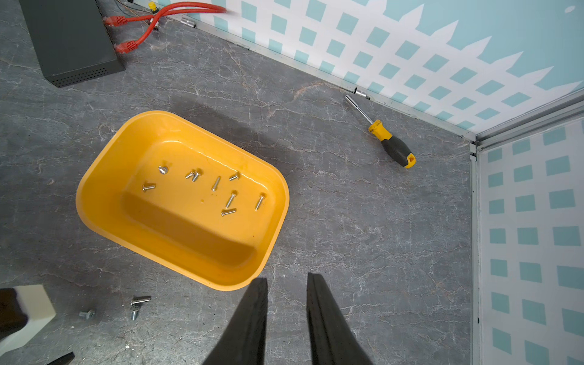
Does the TCP fall short of the screw seen at <90, 313> after 24 cm along its heading? Yes or no? Answer: No.
Determine the left-right offset of the screw seen at <90, 313> from the fingertips. Measure in centimetres. Answer: left: 26.3
